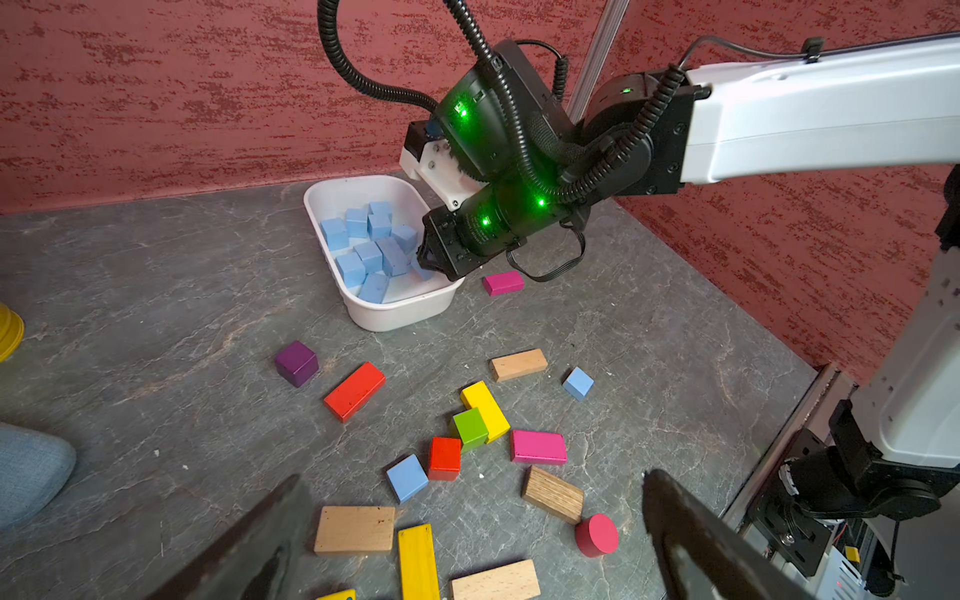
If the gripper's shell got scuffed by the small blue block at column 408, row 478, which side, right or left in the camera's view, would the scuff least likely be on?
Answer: Right
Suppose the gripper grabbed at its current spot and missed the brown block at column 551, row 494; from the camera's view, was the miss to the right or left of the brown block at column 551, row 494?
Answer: Left
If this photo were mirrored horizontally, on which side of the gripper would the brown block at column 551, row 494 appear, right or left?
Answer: Left
